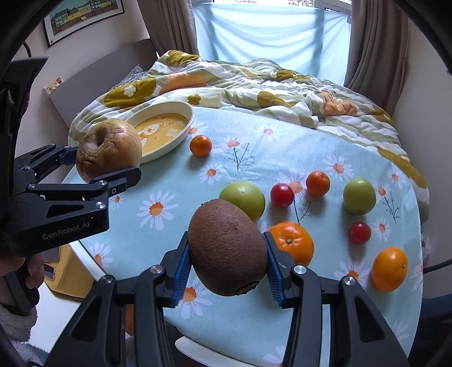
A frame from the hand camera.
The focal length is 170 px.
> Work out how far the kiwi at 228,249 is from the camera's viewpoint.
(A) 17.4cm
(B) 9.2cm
B
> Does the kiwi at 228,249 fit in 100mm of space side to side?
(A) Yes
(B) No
A
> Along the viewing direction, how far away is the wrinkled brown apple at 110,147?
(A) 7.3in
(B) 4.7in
B
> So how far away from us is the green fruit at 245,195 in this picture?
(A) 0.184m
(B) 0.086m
A
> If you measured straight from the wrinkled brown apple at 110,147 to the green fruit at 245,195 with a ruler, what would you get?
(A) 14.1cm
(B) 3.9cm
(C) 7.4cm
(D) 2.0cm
A
